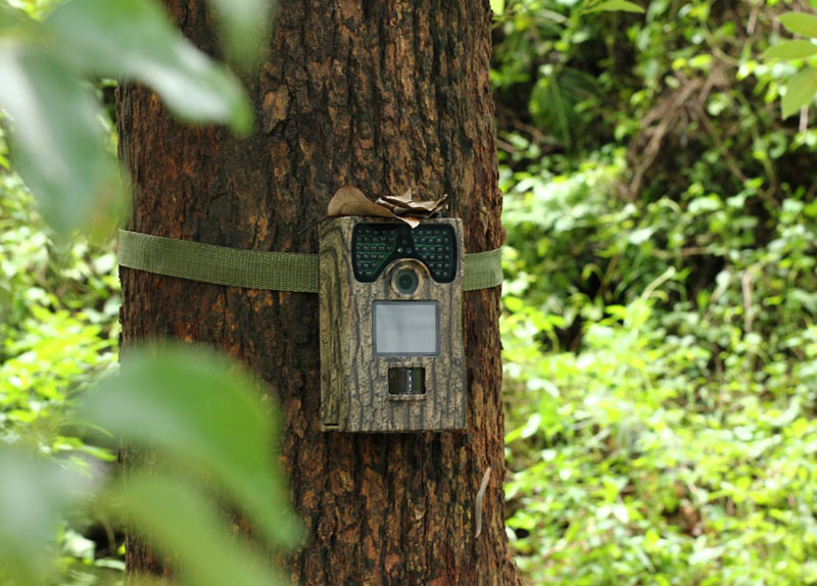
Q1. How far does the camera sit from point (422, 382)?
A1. About 98.5 cm.

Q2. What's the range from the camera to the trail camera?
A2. About 97.8 cm.

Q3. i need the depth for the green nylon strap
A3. About 99.0 cm.

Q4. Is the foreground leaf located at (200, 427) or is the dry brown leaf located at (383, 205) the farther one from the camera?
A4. The dry brown leaf.

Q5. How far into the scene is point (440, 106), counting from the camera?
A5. About 102.2 cm.

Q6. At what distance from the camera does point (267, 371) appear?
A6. About 99.0 cm.

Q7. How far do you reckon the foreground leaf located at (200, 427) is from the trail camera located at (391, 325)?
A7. About 53.3 cm.

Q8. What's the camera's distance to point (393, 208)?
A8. About 97.7 cm.

